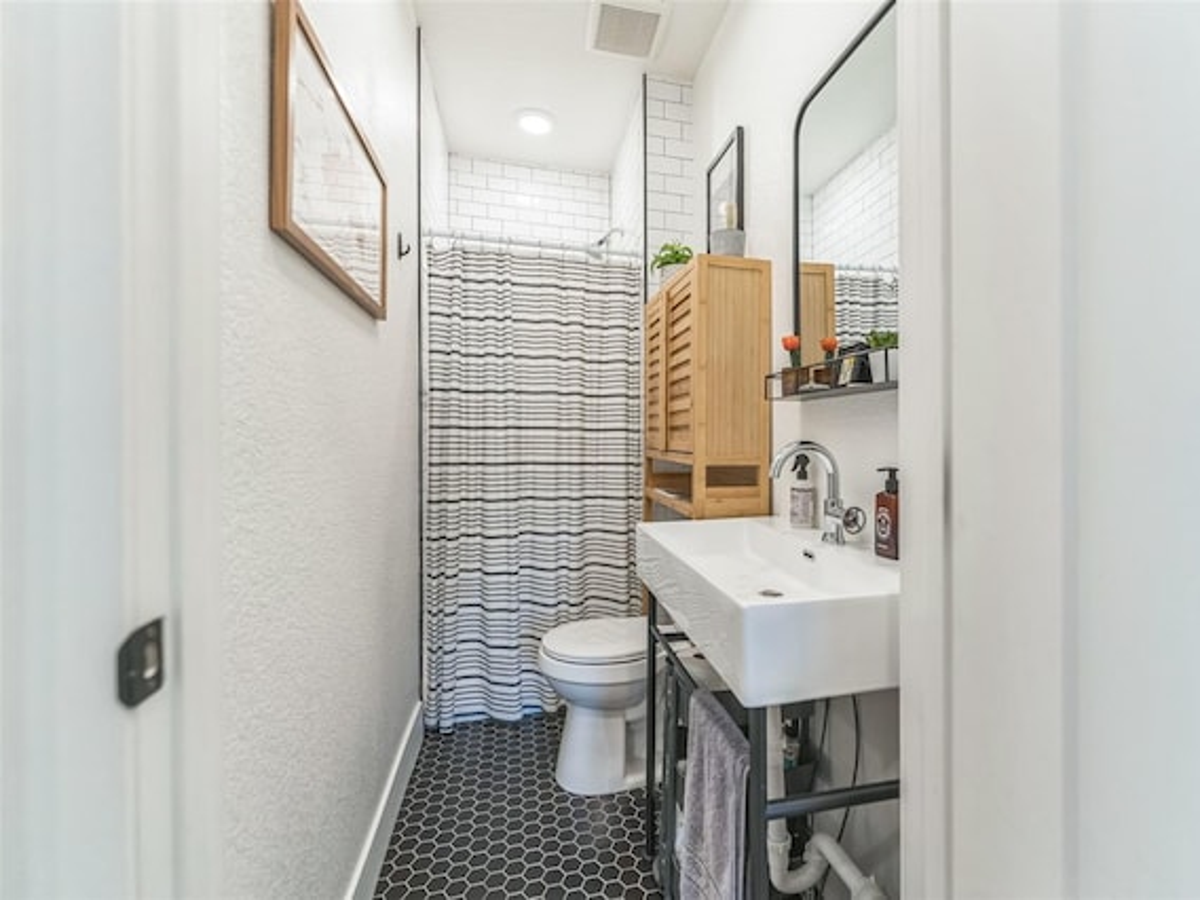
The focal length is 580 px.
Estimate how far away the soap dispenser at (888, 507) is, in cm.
117.3
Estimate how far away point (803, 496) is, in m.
1.552
